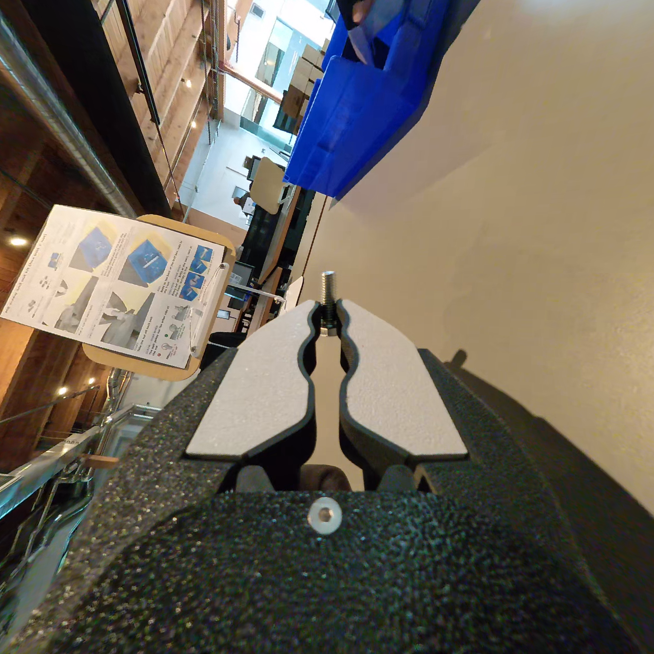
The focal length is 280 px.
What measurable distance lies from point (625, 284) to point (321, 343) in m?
0.283

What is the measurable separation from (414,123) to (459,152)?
12.6cm

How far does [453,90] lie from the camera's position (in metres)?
0.242

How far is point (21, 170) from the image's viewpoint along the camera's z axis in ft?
8.831

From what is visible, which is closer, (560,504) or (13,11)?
(560,504)

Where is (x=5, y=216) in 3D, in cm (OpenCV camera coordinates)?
(-302.2, -104.9, 264.1)

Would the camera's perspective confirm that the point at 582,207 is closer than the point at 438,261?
Yes

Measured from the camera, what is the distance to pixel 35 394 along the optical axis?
4383 millimetres

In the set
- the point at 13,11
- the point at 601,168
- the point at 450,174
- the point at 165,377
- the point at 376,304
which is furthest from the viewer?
the point at 13,11

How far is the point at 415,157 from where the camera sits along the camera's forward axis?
0.270 m

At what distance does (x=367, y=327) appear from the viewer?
108 millimetres

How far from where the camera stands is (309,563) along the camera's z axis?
0.146ft

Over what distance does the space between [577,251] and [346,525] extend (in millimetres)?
130

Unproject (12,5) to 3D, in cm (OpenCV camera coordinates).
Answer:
(-221.7, -226.9, 197.8)

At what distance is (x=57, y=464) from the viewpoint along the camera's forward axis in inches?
173.37

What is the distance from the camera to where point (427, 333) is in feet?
0.578

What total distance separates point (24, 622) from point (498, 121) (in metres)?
8.415

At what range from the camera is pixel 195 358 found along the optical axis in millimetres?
598

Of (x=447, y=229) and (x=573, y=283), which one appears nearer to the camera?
(x=573, y=283)

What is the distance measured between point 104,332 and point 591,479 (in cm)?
73.3

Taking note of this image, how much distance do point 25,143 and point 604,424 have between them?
4.388 m

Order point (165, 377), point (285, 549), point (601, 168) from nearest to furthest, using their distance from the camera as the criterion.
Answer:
point (285, 549) < point (601, 168) < point (165, 377)

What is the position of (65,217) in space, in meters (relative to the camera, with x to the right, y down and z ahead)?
(-0.601, -0.253, 0.644)
